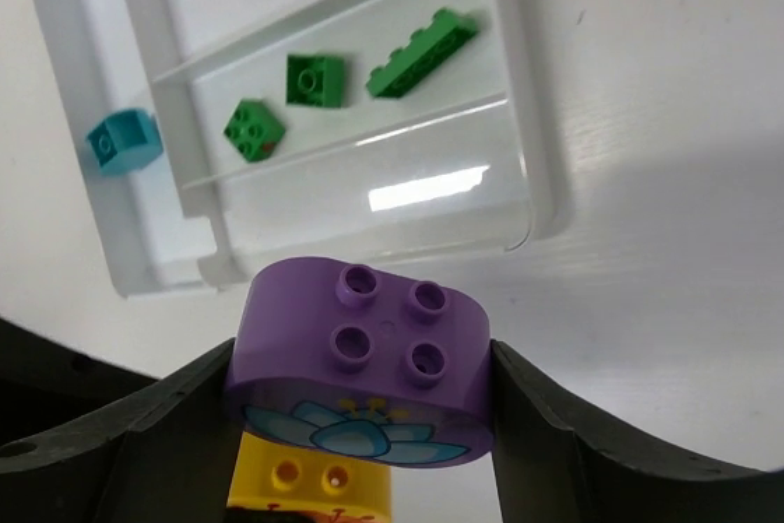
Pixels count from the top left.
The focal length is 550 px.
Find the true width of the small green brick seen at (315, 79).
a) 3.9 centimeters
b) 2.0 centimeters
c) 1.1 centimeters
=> a
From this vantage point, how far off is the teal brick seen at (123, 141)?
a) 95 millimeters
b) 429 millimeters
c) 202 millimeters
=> b
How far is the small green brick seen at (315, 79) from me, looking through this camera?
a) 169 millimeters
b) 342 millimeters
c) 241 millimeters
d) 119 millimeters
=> b
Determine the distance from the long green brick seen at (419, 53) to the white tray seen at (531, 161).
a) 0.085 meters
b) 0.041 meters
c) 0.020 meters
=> a
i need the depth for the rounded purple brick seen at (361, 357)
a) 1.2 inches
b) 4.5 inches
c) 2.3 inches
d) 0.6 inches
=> b
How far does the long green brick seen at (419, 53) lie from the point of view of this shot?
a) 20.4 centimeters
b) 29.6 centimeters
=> b
